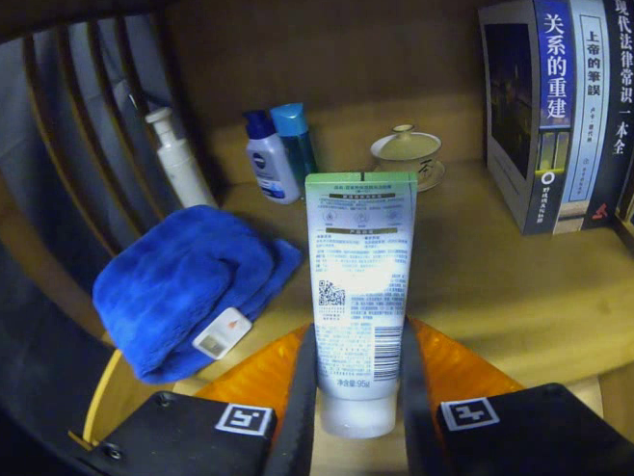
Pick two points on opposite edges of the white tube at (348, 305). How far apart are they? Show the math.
True size ≈ 3.6 cm
Opposite edges: (313, 305), (404, 305)
Apparent size = 404 - 313 = 91 px
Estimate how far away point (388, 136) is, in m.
0.428
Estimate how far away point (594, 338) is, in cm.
15.8
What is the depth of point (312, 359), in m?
0.106
